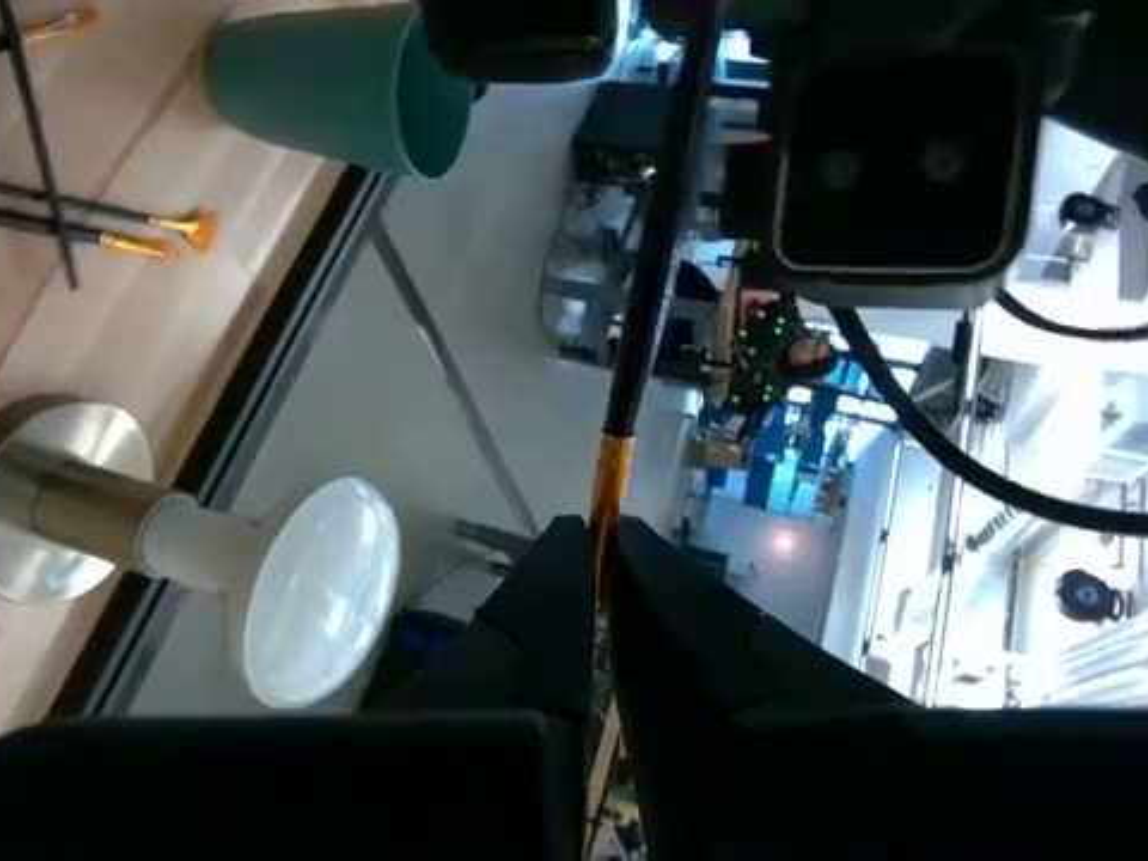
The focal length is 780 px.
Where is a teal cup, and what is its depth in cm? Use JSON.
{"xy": [331, 84], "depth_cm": 37.0}
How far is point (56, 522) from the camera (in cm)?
34.1
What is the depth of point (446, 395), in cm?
280.4
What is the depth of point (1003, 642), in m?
4.159
